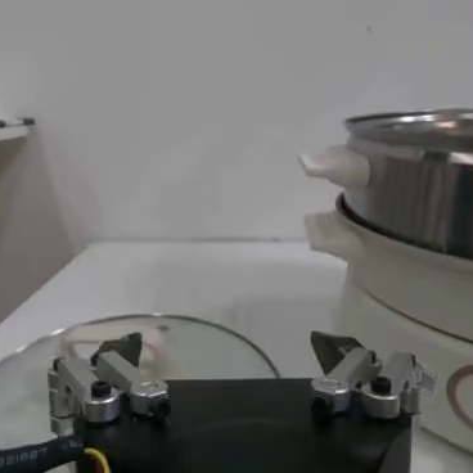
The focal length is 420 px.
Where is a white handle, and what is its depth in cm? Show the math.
Location: (337, 165)
Edge pixels: (302, 166), (369, 166)
Size in pixels = 369 - 302 = 67 px
Real size: about 5.0 cm
Distance = focal length * real size / size in pixels = 420 * 5.0 / 67 = 31.3 cm
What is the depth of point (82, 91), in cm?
69.5
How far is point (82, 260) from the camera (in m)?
0.690
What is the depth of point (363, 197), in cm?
32.5
